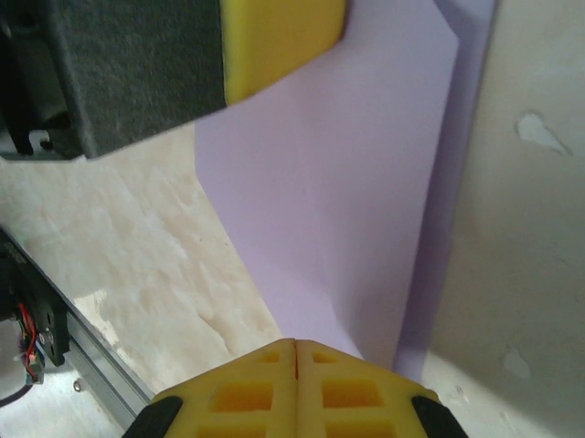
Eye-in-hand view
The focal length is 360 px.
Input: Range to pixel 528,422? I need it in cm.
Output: I'd say 8.7cm.
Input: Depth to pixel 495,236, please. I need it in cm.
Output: 8.3cm or so.
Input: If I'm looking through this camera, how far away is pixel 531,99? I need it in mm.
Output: I'd estimate 73mm.
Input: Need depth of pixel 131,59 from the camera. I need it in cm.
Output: 6.9cm, roughly.
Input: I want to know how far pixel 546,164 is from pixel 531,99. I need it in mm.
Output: About 14mm.
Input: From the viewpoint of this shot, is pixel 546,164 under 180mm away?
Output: yep
